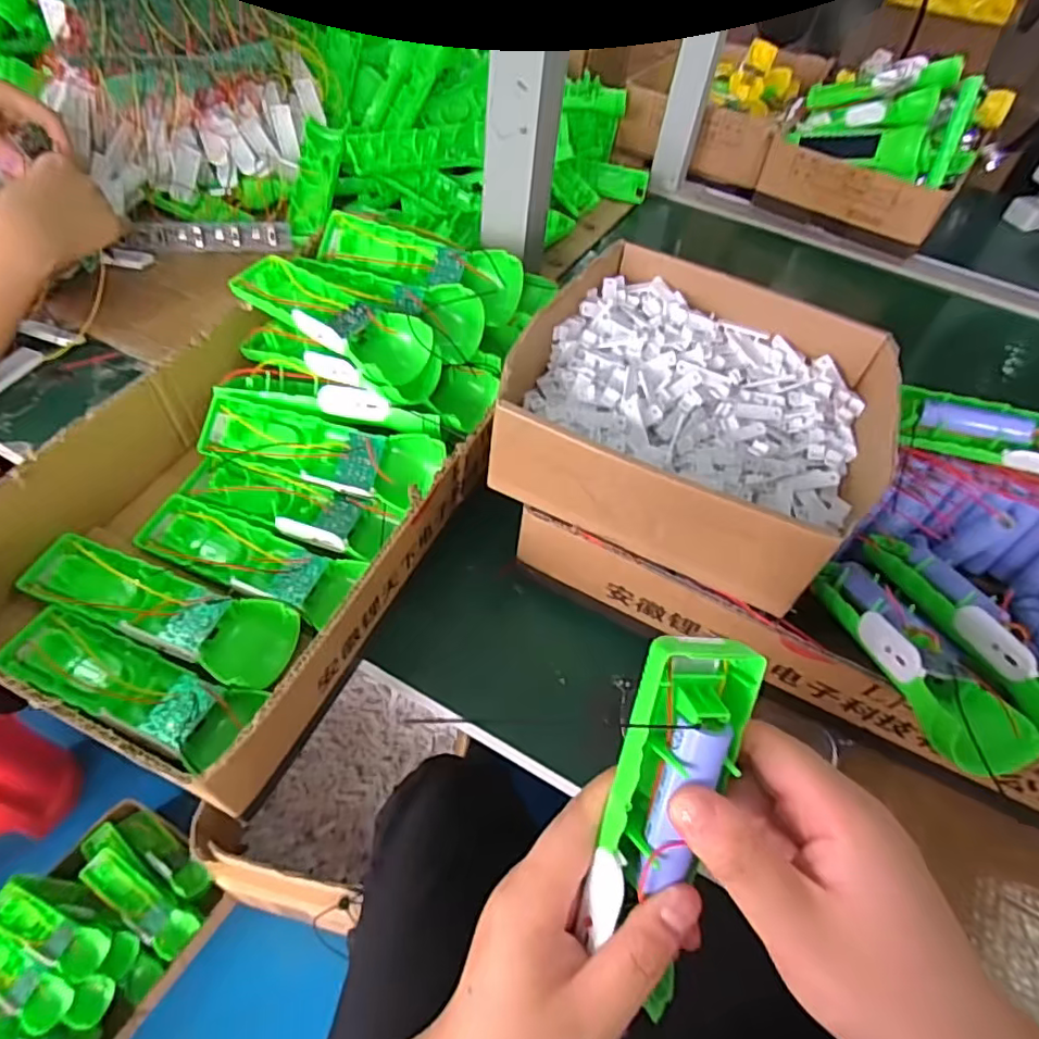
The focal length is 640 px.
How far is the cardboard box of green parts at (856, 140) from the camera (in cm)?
77.7
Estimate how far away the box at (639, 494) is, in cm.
40.1
